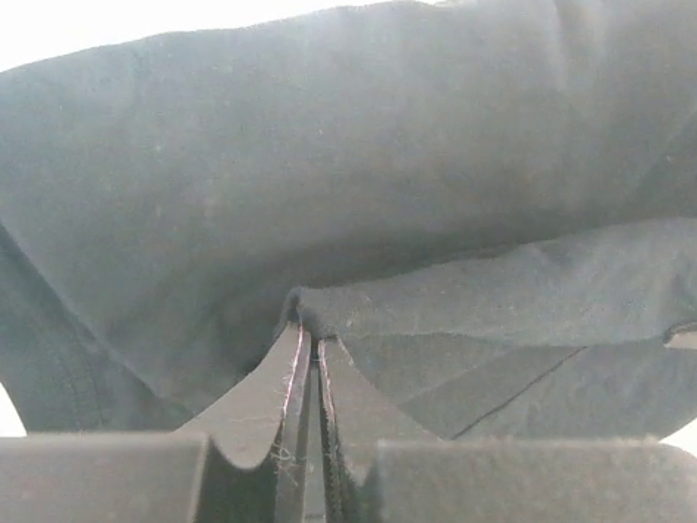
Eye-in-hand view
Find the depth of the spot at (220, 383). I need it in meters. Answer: 0.204 m
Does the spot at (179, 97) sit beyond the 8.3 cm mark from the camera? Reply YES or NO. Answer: YES
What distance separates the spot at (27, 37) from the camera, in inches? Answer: 6.2 in
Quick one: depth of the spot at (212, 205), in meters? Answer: 0.183 m
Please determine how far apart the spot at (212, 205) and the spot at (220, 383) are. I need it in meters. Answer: 0.065 m
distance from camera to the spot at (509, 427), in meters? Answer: 0.277 m
